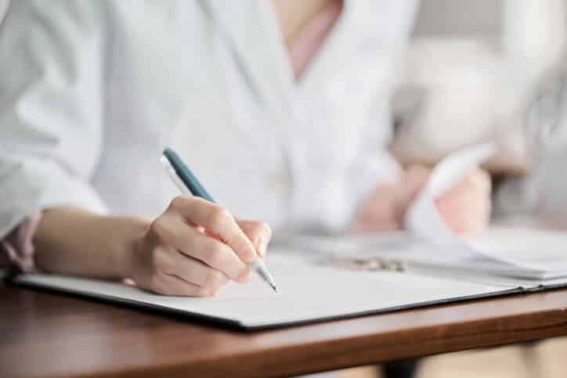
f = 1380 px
A ruler laid along the white paper sheet at (294,295) would read about 331 mm.
From the viewpoint of this photo, the white paper sheet at (294,295) is 920 mm away.
The pen clip at (174,176) measures 5 mm across.
Based on the photo, the length of the pen at (200,192) is estimated at 128 mm.
